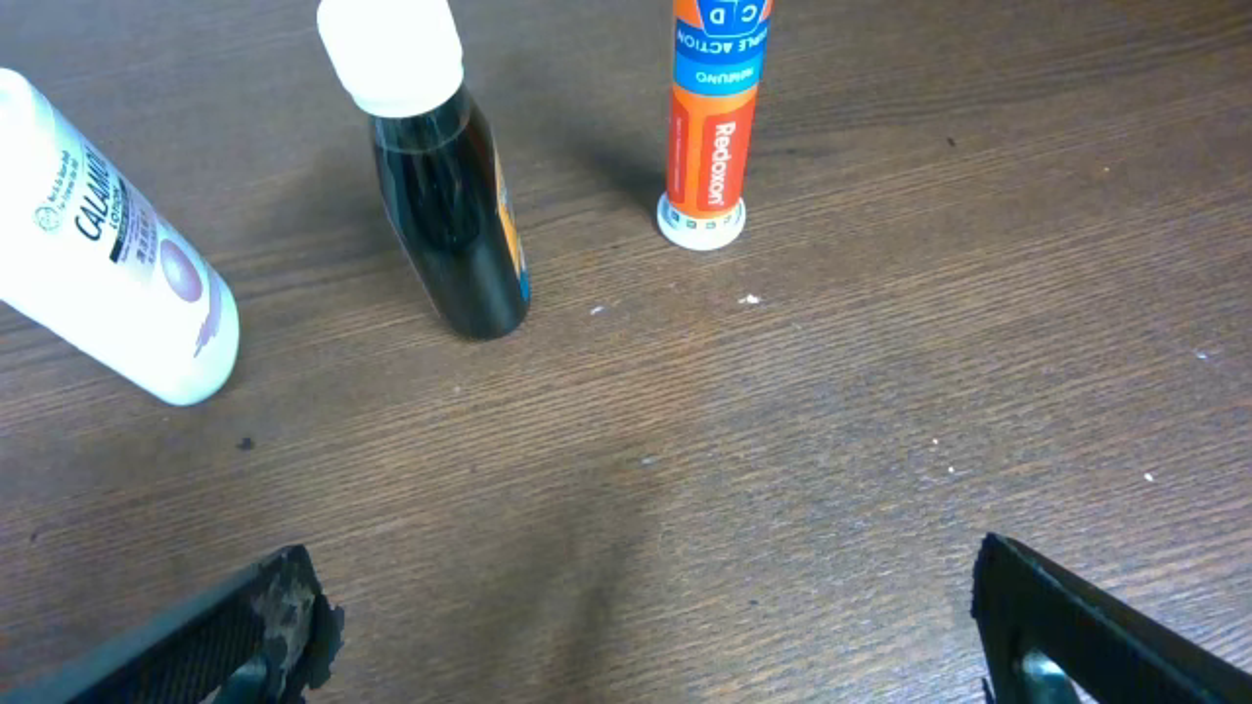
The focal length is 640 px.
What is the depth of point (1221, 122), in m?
0.270
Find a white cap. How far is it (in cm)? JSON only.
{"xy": [394, 53], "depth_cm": 14.1}
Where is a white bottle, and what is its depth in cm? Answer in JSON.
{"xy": [108, 245], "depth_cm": 17.2}
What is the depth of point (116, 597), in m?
0.189
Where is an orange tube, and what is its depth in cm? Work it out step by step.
Location: (713, 118)
Edges: (670, 120), (752, 126)
Span in pixels = √((752 - 670)² + (126 - 120)²) = 82 px
Actual span ≈ 2.7 cm
Depth = focal length · actual span / span in pixels = 640 · 2.7 / 82 = 21.1 cm
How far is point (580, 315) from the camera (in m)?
0.234
